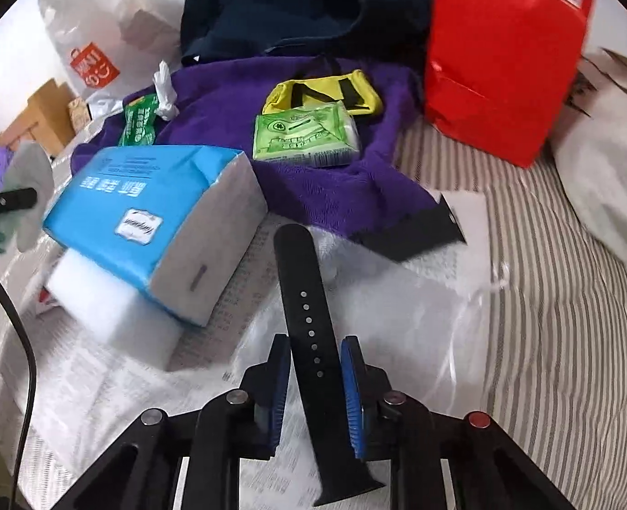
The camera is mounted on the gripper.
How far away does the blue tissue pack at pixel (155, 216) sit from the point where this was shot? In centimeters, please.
Around 11.3 cm
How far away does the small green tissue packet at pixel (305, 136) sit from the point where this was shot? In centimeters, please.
Around 18.6 cm
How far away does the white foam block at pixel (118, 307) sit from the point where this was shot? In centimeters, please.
Around 9.8 cm
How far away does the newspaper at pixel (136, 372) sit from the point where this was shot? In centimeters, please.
Around 12.9 cm
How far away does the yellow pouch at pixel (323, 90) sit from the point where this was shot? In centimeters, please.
Around 24.0 cm
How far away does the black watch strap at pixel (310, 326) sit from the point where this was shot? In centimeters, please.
Around 12.3 cm
